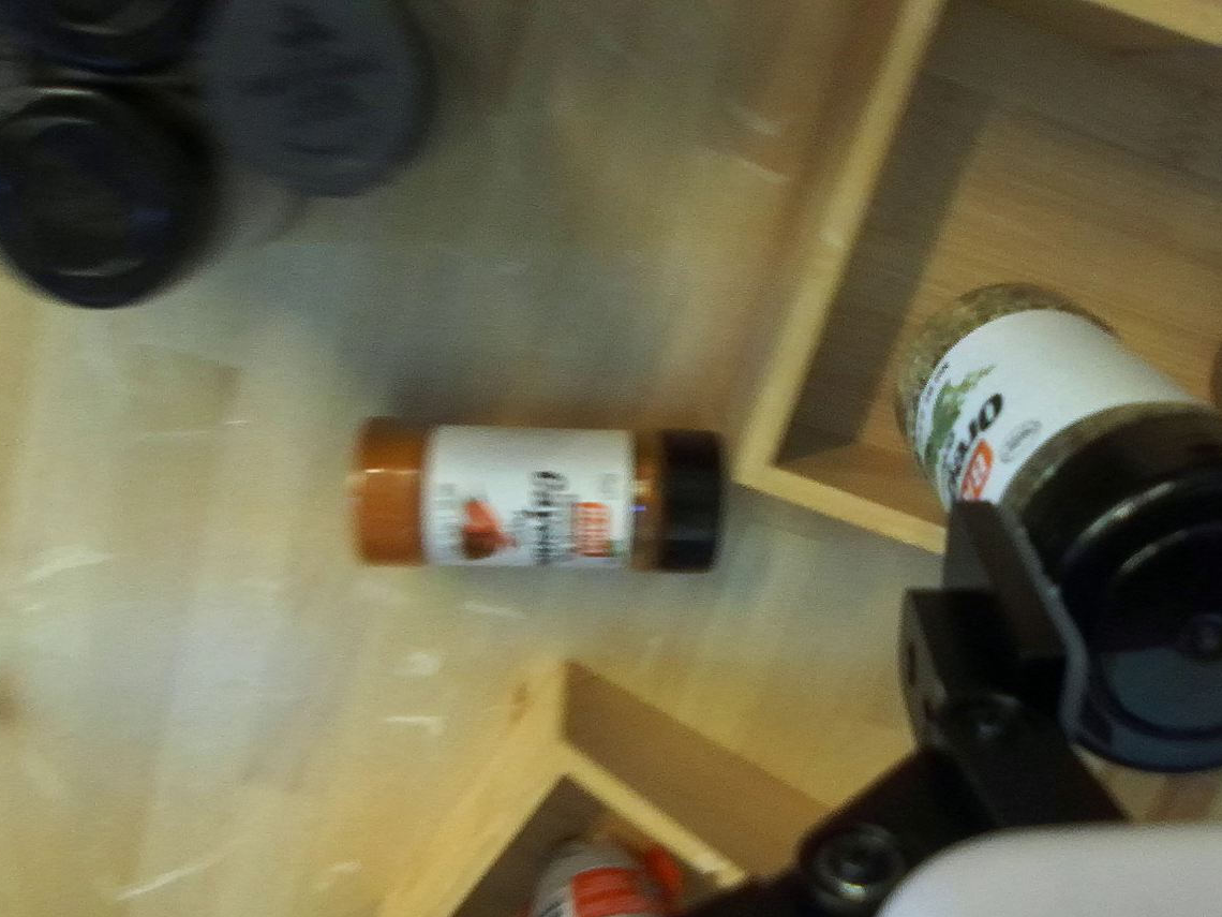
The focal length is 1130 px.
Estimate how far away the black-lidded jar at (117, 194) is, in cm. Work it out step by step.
True size ≈ 4.8 cm
Edges: (36, 287), (192, 110)
Size in pixels = √((192 − 36)² + (287 − 110)²) = 236 px
Depth = focal length × true size ÷ size in pixels = 1130 × 4.8 ÷ 236 = 23.0 cm
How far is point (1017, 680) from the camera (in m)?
0.131
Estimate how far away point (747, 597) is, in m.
0.394
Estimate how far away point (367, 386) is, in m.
0.352
